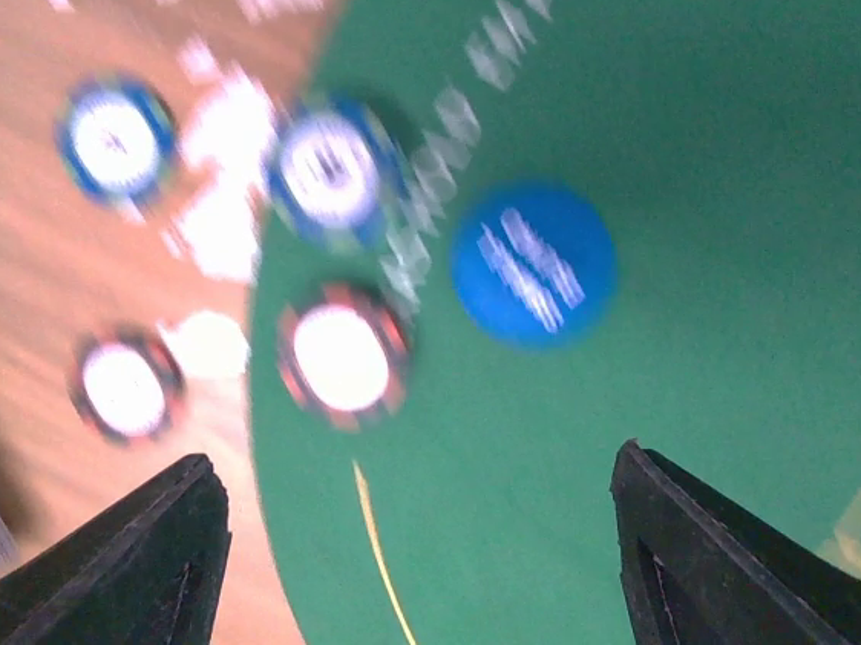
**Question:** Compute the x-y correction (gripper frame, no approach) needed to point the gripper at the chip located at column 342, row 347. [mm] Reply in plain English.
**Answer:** It's 23 mm left and 27 mm down.

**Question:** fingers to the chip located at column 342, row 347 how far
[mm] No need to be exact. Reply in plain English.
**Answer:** roughly 90 mm

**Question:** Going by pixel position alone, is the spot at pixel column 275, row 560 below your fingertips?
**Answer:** Yes.

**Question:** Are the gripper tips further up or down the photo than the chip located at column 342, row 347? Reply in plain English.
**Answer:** The gripper tips are further down in the photo.

